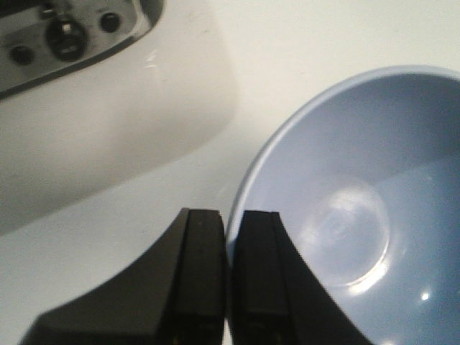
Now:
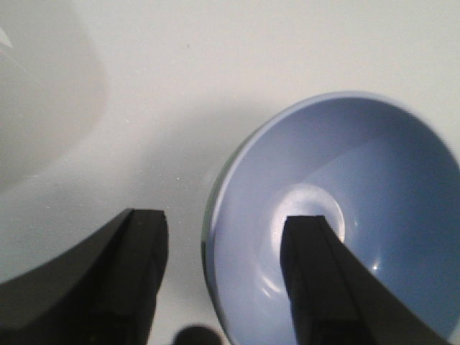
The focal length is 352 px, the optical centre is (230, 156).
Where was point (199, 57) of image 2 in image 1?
[300, 78]
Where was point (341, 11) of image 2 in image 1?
[412, 49]
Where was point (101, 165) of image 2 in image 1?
[224, 154]
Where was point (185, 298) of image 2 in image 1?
hidden
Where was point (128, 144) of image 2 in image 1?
[244, 139]
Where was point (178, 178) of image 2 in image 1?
hidden
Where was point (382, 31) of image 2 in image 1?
[444, 67]
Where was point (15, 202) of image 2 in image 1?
[163, 175]
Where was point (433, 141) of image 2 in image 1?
out of view
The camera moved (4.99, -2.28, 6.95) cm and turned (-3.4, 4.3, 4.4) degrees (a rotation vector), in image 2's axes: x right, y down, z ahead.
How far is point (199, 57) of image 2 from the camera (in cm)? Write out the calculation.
In image 1: (300, 78)
Lens distortion: small
Without the rotation = (300, 78) rotated by (3.4, -4.3, -4.4) degrees = (267, 53)
Shift in x = 267 - 199 = 68 px
Pixels from centre = 267 - 230 = 37 px
Depth = (focal length * move right - pixels from centre * move ahead) / shift = (352 * 4.99 - 37 * 6.95) / 68 = (1756.48 - 257.15) / 68 = 1499.33 / 68 = 22.0 cm
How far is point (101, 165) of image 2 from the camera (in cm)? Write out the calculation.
In image 1: (224, 154)
Lens distortion: small
Without the rotation = (224, 154) rotated by (3.4, -4.3, -4.4) degrees = (197, 135)
Shift in x = 197 - 101 = 96 px
Pixels from centre = 197 - 230 = -33 px
Depth = (focal length * move right - pixels from centre * move ahead) / shift = (352 * 4.99 - (-33) * 6.95) / 96 = (1756.48 - (-229.35)) / 96 = 1985.83 / 96 = 20.7 cm
